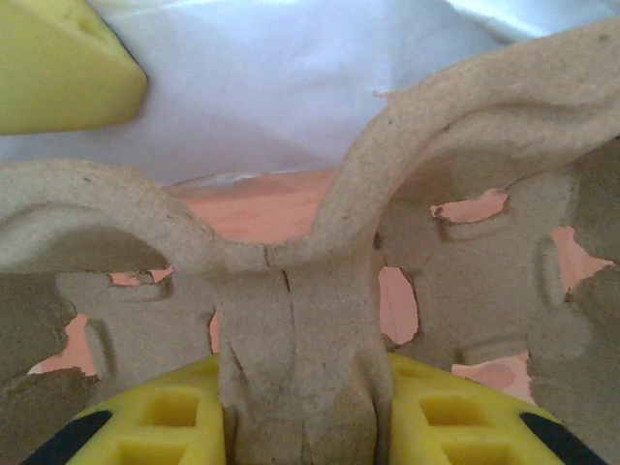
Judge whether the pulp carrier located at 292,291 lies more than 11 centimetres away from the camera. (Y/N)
N
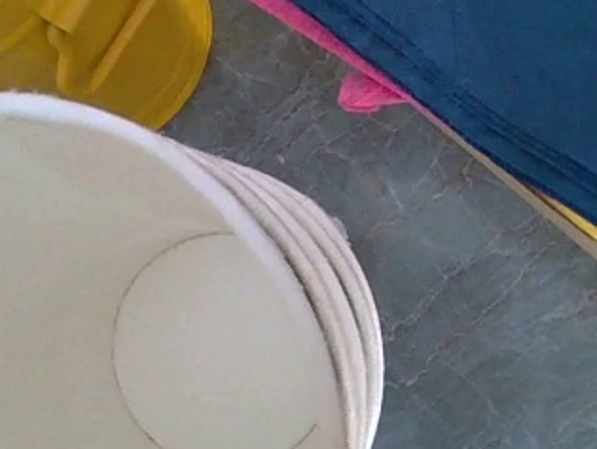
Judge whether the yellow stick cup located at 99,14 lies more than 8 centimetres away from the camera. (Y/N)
Y
